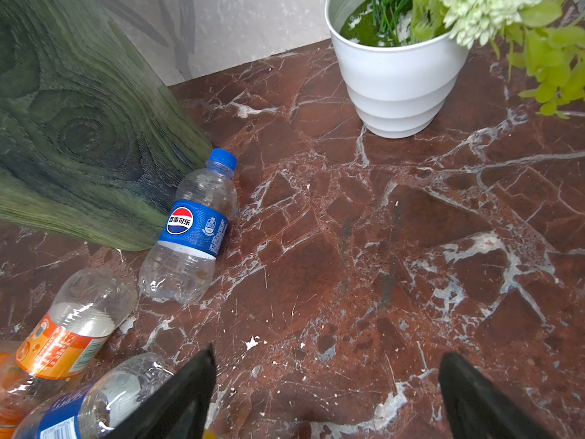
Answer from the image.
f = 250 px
Input: Along the approach vector, what's the offset from the TCP to the blue label seen at [195, 226]? Don't use digits.
Output: One hundred fifty-four millimetres.
Input: Give me the fingertip distance to the orange-label bottle seen at [56, 352]. Don't use digits.
Output: Two hundred ninety millimetres.
Input: Left or right: where is the blue label seen at [195, 226] relative to the jaws?
Output: Left.
